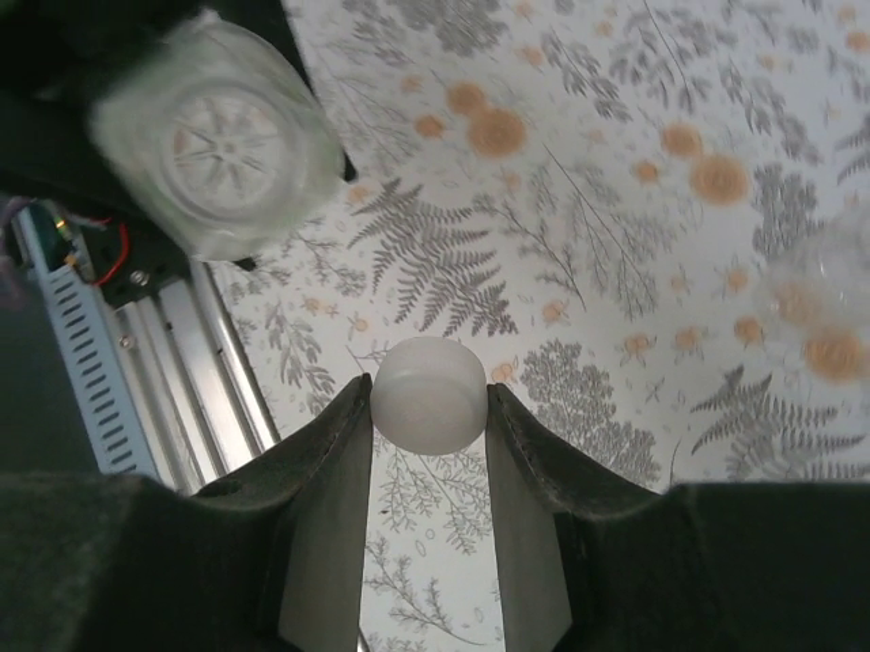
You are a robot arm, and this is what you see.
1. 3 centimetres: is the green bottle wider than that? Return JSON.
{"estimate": true}
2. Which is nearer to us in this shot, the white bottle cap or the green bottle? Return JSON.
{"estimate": "white bottle cap"}
